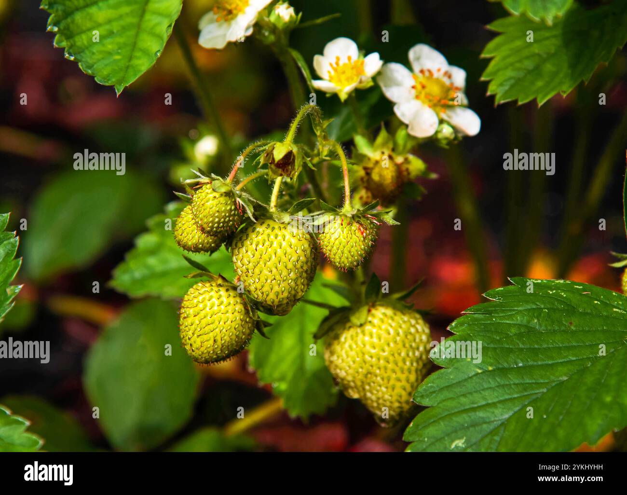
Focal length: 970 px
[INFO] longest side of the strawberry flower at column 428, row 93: 27 millimetres
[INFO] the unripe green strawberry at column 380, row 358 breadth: 23 millimetres
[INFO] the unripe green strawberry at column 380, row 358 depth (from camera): 213 millimetres
